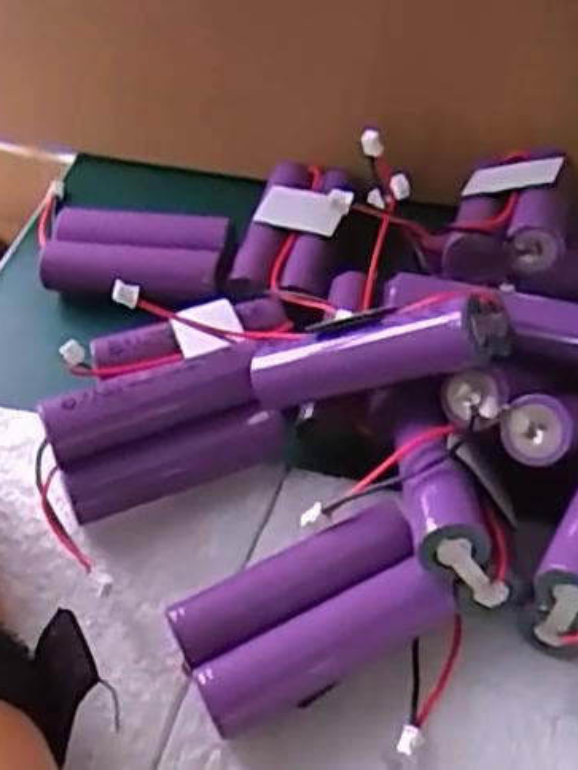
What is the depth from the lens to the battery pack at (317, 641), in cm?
24.1
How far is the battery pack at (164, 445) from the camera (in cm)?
27.8
